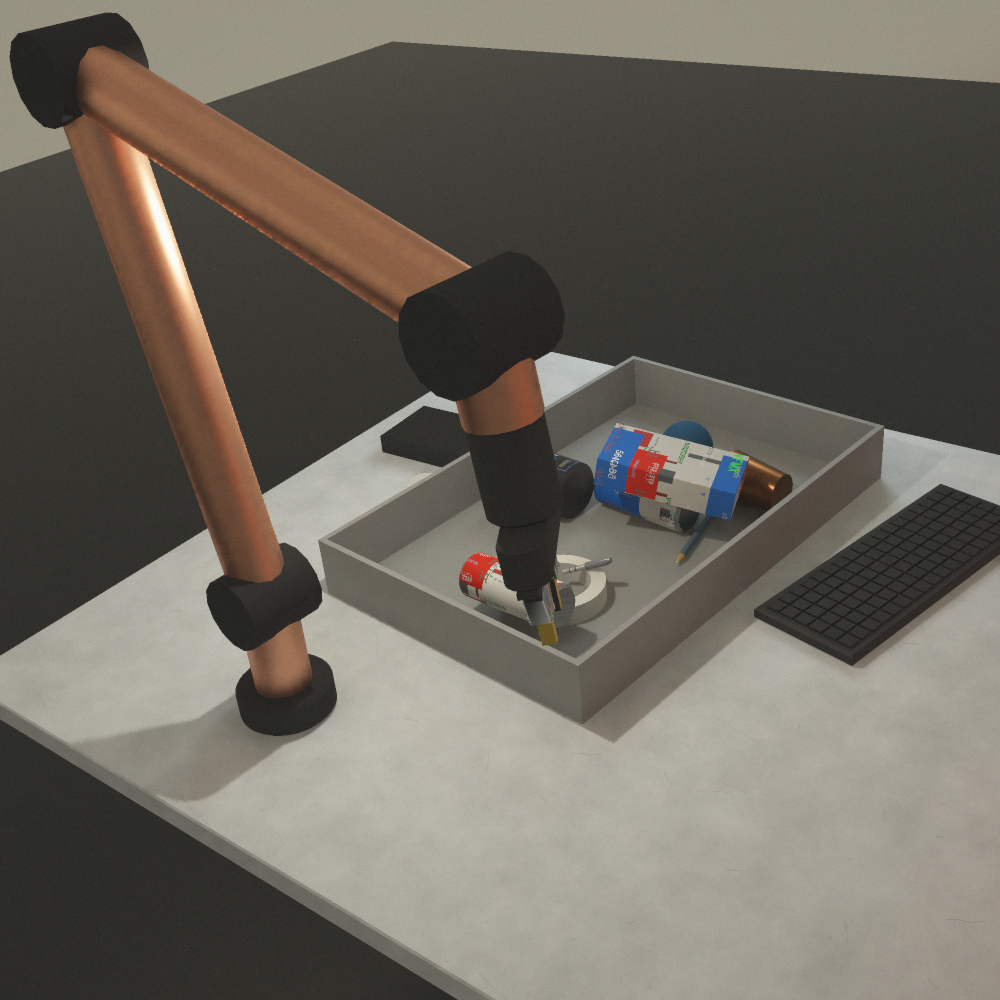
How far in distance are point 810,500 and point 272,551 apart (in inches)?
25.69

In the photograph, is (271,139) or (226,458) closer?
(226,458)

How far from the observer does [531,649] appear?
131.4 cm

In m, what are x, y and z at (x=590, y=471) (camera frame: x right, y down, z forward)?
(0.115, -0.036, 1.636)

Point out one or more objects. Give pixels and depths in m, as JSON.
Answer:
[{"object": "pencil", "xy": [694, 538], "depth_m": 1.561}, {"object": "plug", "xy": [589, 565], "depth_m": 1.491}]

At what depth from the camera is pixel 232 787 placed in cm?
127.7

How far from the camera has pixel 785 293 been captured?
377.4cm

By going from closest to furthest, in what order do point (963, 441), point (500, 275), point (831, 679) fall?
point (500, 275)
point (831, 679)
point (963, 441)

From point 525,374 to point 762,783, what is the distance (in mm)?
530

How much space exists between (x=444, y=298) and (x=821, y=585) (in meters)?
0.756

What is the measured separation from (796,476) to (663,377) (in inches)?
10.43

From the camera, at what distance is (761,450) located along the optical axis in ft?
5.740

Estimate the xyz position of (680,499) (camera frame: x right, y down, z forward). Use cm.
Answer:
(21.3, -0.1, 152.5)

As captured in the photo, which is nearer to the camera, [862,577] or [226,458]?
[226,458]

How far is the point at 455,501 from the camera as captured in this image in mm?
1670

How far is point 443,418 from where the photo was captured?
186.7cm

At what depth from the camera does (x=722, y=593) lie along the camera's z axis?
1.445 m

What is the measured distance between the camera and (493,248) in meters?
4.334
